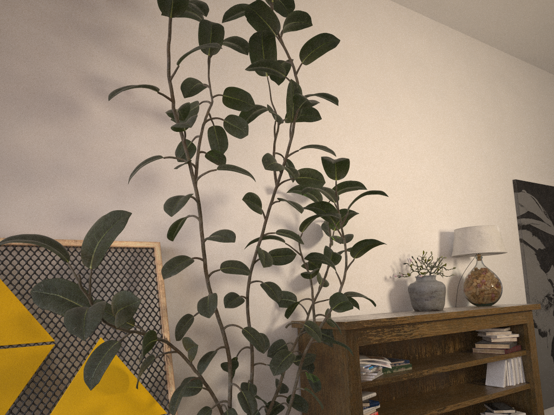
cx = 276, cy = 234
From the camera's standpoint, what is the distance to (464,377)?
354 centimetres

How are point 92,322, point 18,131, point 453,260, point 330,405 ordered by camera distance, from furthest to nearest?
1. point 453,260
2. point 330,405
3. point 18,131
4. point 92,322

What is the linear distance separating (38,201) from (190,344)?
96 cm

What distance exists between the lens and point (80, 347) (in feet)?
6.91

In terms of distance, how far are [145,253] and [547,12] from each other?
387 cm

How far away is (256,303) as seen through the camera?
2.65m

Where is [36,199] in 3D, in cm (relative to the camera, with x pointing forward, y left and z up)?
(209, 105, 15)

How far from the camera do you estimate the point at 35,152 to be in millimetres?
2111

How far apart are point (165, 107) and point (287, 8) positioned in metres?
0.81

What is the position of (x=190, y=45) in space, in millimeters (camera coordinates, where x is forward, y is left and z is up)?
(2634, 477, 1039)

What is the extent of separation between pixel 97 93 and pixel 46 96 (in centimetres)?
23

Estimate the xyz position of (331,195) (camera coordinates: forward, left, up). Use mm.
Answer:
(2387, -274, 192)

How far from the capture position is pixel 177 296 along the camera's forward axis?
2.40 meters

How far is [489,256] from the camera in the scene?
4.01m

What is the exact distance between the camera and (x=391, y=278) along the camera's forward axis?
330cm

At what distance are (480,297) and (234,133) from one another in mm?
2368

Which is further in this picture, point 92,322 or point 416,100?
point 416,100

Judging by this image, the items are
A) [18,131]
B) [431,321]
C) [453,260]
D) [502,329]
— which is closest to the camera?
[18,131]

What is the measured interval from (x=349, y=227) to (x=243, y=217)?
80 centimetres

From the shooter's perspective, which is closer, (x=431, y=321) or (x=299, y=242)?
(x=299, y=242)

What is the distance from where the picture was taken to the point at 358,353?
97.2 inches

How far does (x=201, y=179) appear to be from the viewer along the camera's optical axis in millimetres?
2561

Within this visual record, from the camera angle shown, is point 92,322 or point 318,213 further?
point 318,213
